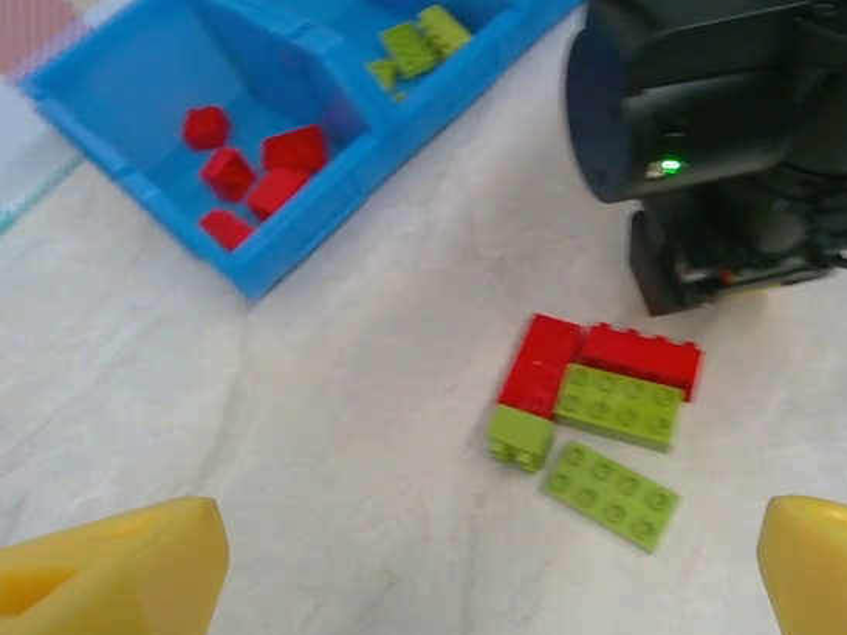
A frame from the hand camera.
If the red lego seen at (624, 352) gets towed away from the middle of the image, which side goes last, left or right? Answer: left
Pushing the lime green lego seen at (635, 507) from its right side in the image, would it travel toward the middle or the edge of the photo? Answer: the middle
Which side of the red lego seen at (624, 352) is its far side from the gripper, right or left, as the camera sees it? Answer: right
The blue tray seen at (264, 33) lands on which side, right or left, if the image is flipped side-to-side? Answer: right
